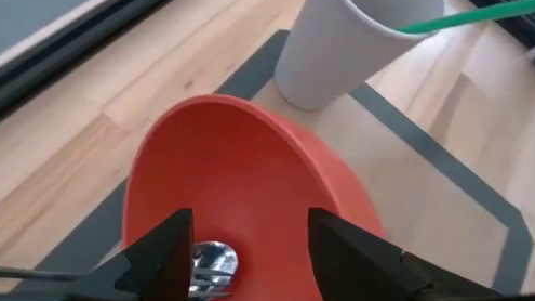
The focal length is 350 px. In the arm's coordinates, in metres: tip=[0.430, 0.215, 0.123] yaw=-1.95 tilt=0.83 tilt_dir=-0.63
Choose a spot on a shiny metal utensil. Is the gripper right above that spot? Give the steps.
Shiny metal utensil: at (213, 262)
Going straight down, the gripper lands at: (196, 273)
Offset right in the image ≈ 0.009 m
Offset up in the image ≈ 0.006 m
Image right, in the arm's axes = (cos(yaw), sin(yaw)) = (cos(-1.95), sin(-1.95)) = (-0.370, -0.929)
Image up, in the arm's axes = (-sin(yaw), cos(yaw)) = (0.929, -0.370)
Move = offset right · image right + offset up · image up = 0.009 · (-0.370, -0.929) + 0.006 · (0.929, -0.370) = (0.002, -0.011) m
Target = tip + move = (0.430, 0.215) + (0.002, -0.011) = (0.432, 0.204) m
Length of the move = √(0.002² + (-0.011)²) = 0.011 m
Lined up (within 0.02 m)? 0.011 < 0.02, so yes
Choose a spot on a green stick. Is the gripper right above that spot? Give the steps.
Green stick: at (478, 13)
Going straight down, the gripper lands at: (196, 273)
Offset right in the image ≈ 0.119 m
Offset up in the image ≈ 0.112 m
Image right, in the arm's axes = (cos(yaw), sin(yaw)) = (cos(-1.95), sin(-1.95)) = (-0.370, -0.929)
Image up, in the arm's axes = (-sin(yaw), cos(yaw)) = (0.929, -0.370)
Move = offset right · image right + offset up · image up = 0.119 · (-0.370, -0.929) + 0.112 · (0.929, -0.370) = (0.060, -0.152) m
Target = tip + move = (0.430, 0.215) + (0.060, -0.152) = (0.490, 0.063) m
Length of the move = √(0.060² + (-0.152)²) = 0.163 m
Lined up (within 0.02 m)? 0.163 ≥ 0.02, so no
